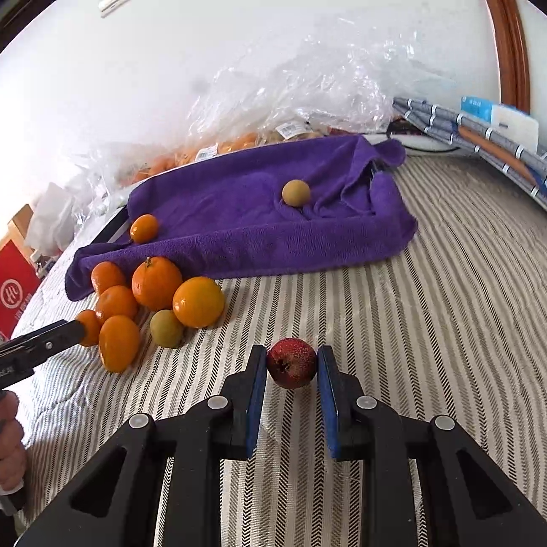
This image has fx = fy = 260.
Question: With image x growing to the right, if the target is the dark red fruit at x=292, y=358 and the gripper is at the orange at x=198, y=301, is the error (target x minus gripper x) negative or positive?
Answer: positive

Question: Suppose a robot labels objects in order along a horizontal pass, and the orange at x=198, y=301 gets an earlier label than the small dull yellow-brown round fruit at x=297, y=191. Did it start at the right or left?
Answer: left

